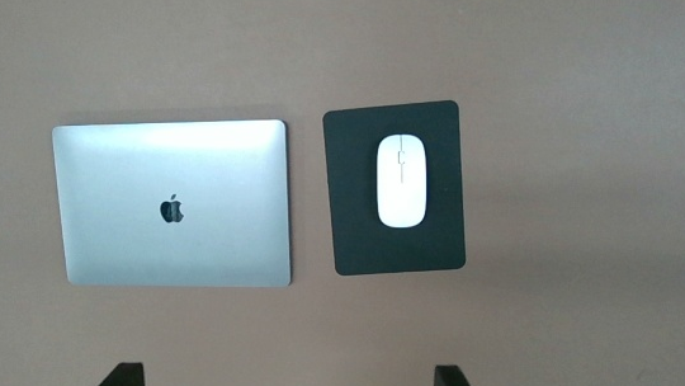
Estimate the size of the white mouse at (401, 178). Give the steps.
True size ≈ 11.3 cm
Endpoints: (401, 135), (401, 227)
Apparent size = 227 − 135 = 92 px
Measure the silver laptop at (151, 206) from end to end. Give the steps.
True size ≈ 30.6 cm
Endpoints: (59, 209), (286, 202)
Apparent size = √((286 − 59)² + (209 − 202)²) = 227 px
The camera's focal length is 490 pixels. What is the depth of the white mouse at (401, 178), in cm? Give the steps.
Distance = focal length × true size ÷ apparent size = 490 × 11.3 ÷ 92 = 60.2 cm
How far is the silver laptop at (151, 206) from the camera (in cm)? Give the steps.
Distance = focal length × true size ÷ apparent size = 490 × 30.6 ÷ 227 = 66.1 cm
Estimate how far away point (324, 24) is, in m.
0.591
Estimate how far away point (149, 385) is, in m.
0.685
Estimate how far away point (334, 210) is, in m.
0.623
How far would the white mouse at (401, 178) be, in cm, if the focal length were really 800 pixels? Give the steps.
Distance = focal length × true size ÷ apparent size = 800 × 11.3 ÷ 92 = 98.3 cm
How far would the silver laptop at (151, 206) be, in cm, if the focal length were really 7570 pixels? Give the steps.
Distance = focal length × true size ÷ apparent size = 7570 × 30.6 ÷ 227 = 1020.4 cm
